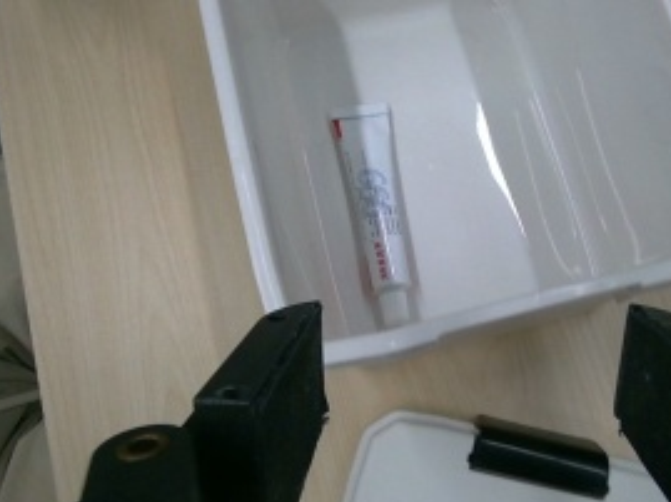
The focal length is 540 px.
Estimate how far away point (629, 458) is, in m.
0.30
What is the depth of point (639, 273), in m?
0.18
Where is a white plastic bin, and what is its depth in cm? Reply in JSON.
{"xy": [582, 198], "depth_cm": 33.0}
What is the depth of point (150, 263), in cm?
31.4
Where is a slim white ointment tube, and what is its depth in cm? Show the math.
Location: (362, 128)
Endpoints: (354, 218), (401, 212)
Span in the image = √((401 − 354)² + (218 − 212)²) = 47 px
Actual span ≈ 2.8 cm
Distance from the camera = focal length × actual span / span in the image = 540 × 2.8 / 47 = 32.2 cm
